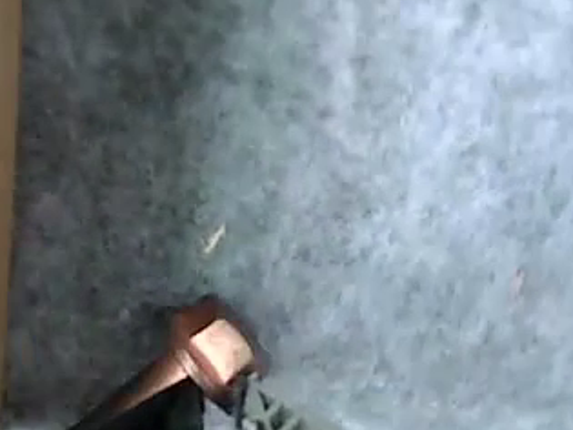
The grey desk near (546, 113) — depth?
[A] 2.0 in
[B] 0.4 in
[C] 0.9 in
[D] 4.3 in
[D] 4.3 in
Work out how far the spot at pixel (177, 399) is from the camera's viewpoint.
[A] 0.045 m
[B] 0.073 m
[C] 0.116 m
[C] 0.116 m
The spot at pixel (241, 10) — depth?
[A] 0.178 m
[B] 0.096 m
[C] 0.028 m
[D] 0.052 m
[B] 0.096 m
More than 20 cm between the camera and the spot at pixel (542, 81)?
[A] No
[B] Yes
[A] No
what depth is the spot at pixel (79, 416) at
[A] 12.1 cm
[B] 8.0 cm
[A] 12.1 cm
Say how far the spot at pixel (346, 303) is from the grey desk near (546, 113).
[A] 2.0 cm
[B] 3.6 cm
[B] 3.6 cm
